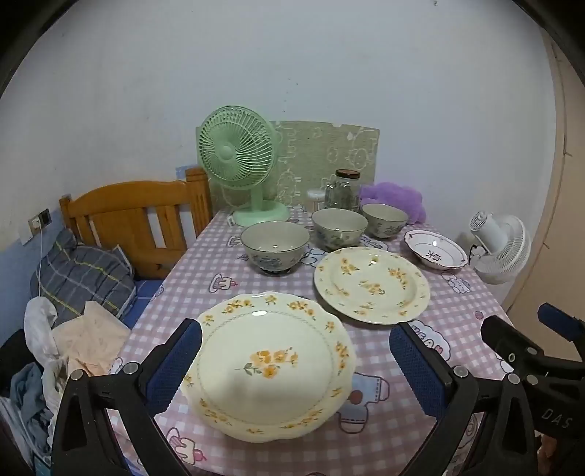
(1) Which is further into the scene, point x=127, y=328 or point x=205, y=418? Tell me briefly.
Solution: Point x=127, y=328.
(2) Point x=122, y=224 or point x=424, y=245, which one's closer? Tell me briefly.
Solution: That would be point x=424, y=245.
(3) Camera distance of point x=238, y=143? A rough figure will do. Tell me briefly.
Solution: Looks like 17 inches.
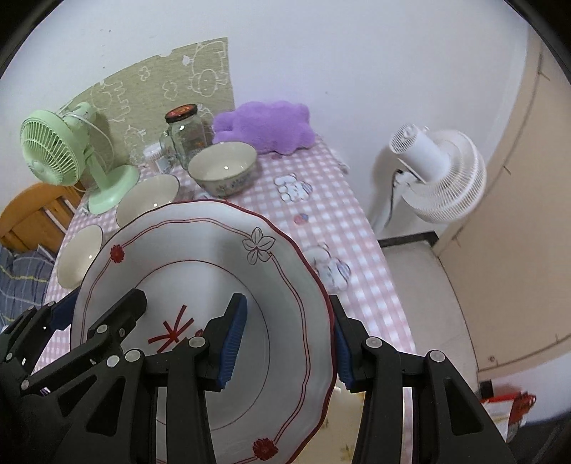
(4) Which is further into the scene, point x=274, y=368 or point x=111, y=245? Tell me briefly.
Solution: Point x=111, y=245.
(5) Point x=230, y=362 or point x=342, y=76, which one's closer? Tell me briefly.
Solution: That would be point x=230, y=362.
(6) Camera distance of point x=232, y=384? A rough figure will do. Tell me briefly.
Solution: Looks like 4 inches.
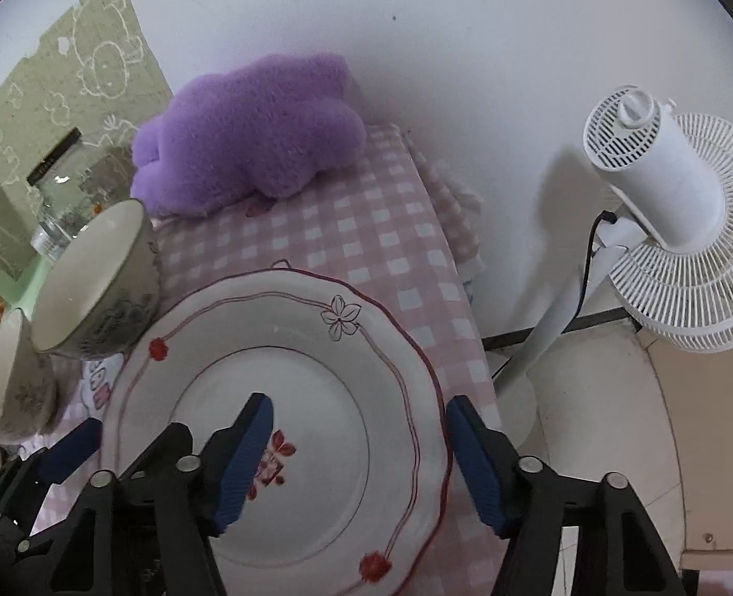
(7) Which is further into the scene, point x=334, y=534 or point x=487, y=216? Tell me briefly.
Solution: Point x=487, y=216.
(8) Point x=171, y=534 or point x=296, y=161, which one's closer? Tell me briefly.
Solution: That would be point x=171, y=534.
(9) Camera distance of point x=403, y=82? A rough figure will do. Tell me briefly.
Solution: Looks like 11 inches.
